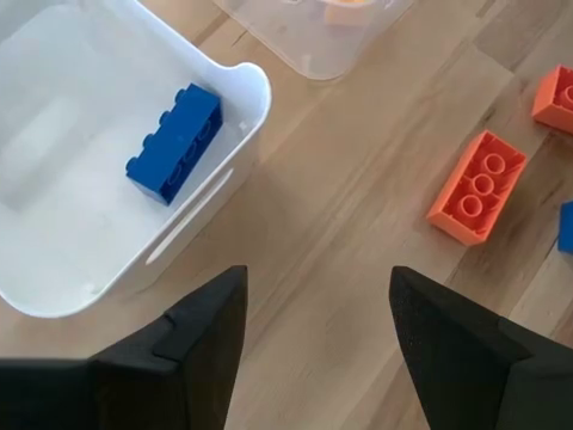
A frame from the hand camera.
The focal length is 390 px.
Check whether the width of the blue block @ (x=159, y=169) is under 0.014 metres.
no

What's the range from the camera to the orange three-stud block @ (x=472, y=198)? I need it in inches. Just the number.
9.1

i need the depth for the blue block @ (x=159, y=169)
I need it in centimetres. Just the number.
20.7

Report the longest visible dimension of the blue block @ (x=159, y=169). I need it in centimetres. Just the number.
6.5

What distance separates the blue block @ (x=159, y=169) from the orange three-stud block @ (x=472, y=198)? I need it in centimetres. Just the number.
18.1

